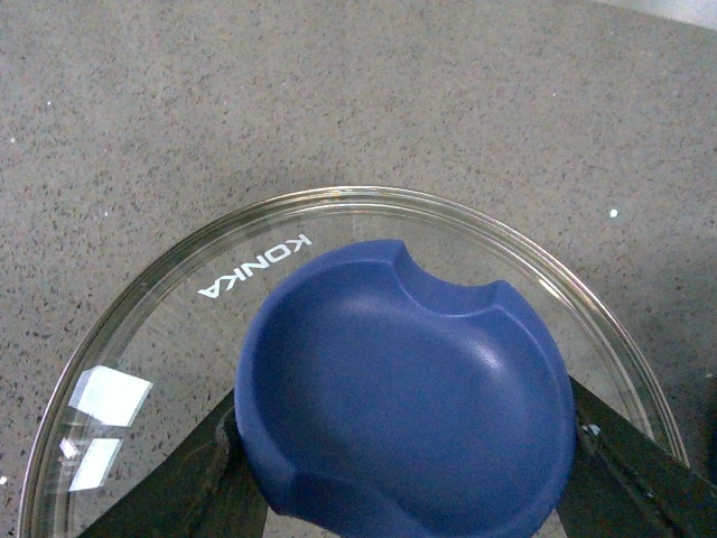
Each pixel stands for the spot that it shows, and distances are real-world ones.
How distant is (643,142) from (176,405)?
331 mm

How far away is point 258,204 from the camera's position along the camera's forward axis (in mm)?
149

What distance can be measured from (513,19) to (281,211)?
33.1 cm

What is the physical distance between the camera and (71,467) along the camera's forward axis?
0.11 meters

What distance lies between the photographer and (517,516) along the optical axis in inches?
2.80

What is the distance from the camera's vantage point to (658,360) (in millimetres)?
224

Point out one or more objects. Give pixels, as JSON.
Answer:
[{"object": "glass lid", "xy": [168, 336]}]

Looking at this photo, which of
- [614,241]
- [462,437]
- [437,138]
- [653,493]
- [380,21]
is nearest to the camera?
[653,493]

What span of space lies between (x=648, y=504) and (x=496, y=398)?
28 mm

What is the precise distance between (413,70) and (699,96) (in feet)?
0.72

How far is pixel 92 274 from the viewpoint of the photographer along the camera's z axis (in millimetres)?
226

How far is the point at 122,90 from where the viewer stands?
0.970ft

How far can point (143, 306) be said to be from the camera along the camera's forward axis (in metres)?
0.13

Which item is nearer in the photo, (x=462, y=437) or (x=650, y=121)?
(x=462, y=437)

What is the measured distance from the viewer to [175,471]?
2.58 inches

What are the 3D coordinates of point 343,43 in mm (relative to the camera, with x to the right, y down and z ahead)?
(-11, -176, 338)

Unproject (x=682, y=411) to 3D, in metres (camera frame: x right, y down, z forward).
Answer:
(0.156, 0.065, 0.212)

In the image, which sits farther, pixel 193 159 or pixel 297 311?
pixel 193 159
